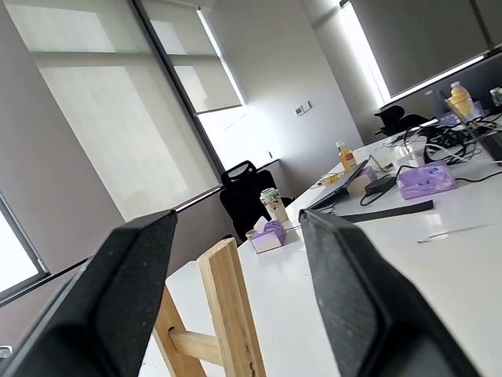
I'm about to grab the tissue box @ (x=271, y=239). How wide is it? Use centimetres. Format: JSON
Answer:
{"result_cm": 6.9}
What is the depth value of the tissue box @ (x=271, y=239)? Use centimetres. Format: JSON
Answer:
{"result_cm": 77.4}
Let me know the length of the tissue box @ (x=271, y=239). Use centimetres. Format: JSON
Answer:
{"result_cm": 11.9}
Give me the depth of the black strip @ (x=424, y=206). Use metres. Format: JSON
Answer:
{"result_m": 0.581}
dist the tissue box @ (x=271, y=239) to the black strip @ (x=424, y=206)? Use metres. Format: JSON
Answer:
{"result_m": 0.417}
